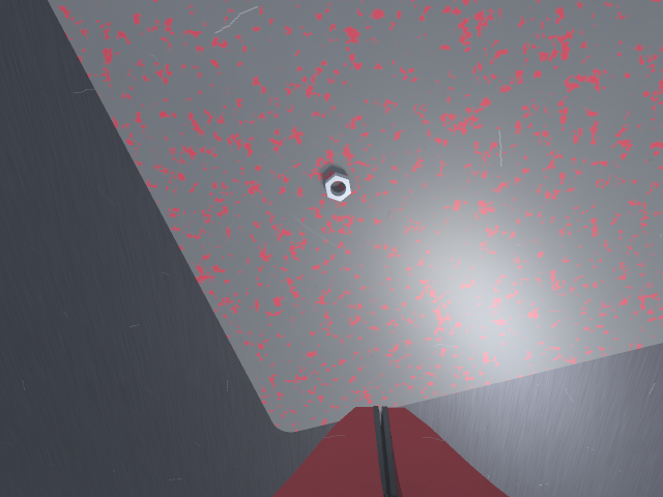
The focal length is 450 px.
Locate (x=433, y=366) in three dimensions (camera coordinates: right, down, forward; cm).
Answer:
(8.4, 9.7, 37.1)

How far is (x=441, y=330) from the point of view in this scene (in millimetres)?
356

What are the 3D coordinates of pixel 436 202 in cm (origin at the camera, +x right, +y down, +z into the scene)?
(7.3, -3.2, 31.2)

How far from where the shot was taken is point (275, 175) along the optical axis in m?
0.307

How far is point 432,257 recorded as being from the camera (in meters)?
0.330

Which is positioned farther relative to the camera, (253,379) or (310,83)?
(253,379)

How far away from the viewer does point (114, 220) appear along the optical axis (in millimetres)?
326

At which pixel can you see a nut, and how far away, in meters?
(338, 195), 0.305 meters

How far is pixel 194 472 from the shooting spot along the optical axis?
17.06 inches

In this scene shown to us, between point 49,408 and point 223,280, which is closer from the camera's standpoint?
point 223,280

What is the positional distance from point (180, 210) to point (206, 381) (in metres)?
0.156

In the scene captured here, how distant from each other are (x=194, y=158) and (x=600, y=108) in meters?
0.265

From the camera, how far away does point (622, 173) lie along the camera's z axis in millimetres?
301

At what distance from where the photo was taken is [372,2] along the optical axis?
0.862ft

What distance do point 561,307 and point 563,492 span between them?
214 millimetres

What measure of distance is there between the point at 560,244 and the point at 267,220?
21.1 centimetres

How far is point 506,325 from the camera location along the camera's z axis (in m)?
0.353

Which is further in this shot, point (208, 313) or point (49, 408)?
point (49, 408)
